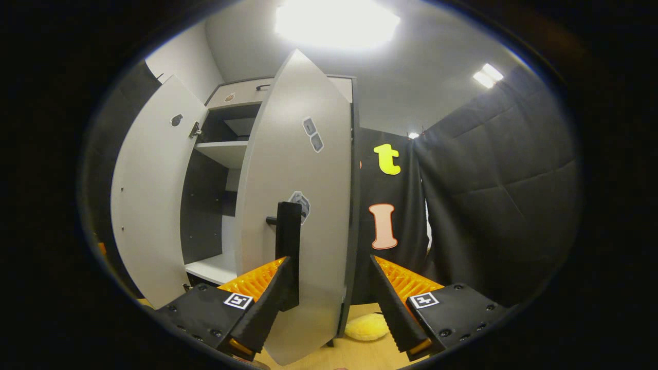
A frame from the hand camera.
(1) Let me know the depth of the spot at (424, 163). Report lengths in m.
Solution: 0.957
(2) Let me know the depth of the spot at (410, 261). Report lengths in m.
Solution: 0.849
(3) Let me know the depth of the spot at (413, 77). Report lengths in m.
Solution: 1.075
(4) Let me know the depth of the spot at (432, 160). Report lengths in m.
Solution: 0.882
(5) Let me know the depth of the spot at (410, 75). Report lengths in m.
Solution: 1.056
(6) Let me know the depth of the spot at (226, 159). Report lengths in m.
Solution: 0.541
